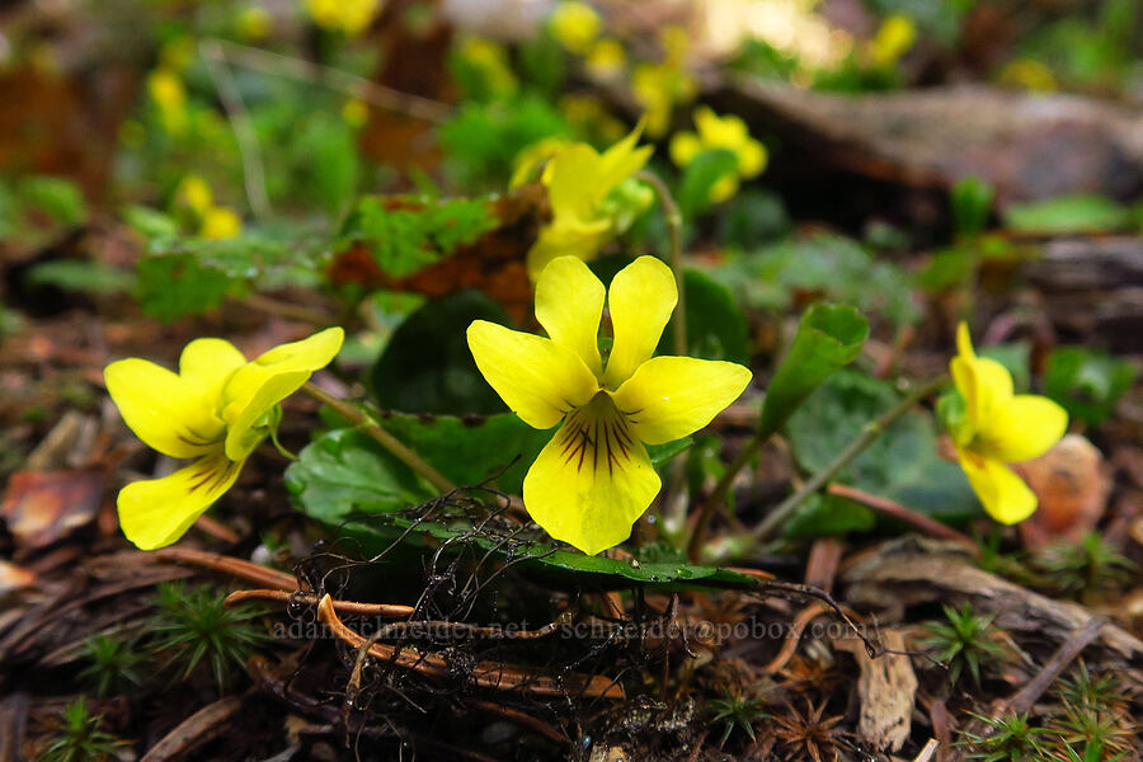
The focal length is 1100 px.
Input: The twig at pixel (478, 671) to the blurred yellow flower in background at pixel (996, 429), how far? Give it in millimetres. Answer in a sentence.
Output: The Euclidean distance from the twig at pixel (478, 671) to the blurred yellow flower in background at pixel (996, 429) measures 39 millimeters.
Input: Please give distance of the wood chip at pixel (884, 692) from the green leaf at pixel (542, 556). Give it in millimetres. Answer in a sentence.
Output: The wood chip at pixel (884, 692) and the green leaf at pixel (542, 556) sit about 25 millimeters from each other.
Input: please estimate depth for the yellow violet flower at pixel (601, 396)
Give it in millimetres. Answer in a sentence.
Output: The distance between the lens and the yellow violet flower at pixel (601, 396) is 63 millimeters.
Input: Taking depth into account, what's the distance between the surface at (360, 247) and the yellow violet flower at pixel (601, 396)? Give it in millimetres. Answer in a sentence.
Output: The real-world distance between the surface at (360, 247) and the yellow violet flower at pixel (601, 396) is approximately 28 millimeters.
